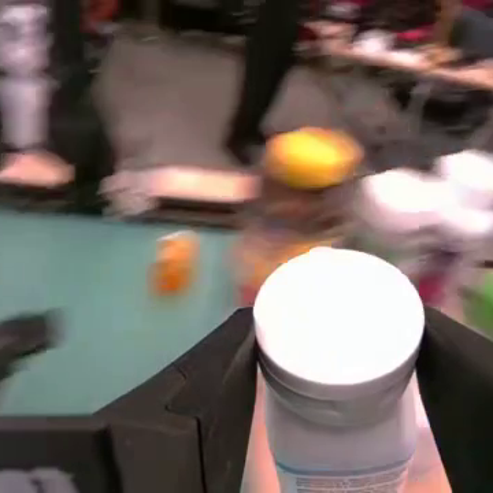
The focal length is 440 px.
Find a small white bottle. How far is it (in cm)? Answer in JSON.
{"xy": [337, 306], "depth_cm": 9.6}
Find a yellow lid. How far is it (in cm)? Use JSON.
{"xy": [312, 155], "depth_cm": 27.6}
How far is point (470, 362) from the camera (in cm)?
7.5
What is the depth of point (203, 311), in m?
0.53
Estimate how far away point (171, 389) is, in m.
0.07
